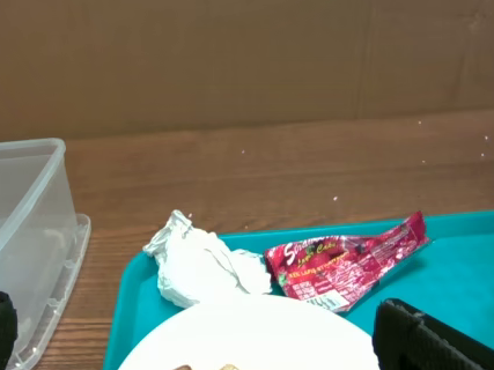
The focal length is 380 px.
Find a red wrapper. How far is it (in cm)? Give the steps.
Position in the image: (327, 269)
Opposite edges: (281, 285), (411, 254)
Size in the image = sqrt((411 - 281)**2 + (285 - 254)**2) = 134 px
True size ~ 10.9 cm
Distance from the camera = focal length * true size / size in the image = 380 * 10.9 / 134 = 30.9 cm
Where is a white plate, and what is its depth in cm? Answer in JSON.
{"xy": [277, 335], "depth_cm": 25.5}
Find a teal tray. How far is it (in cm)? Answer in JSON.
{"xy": [481, 279], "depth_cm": 29.7}
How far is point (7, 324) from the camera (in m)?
0.092
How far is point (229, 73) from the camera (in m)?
0.574
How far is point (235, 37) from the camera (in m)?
0.547
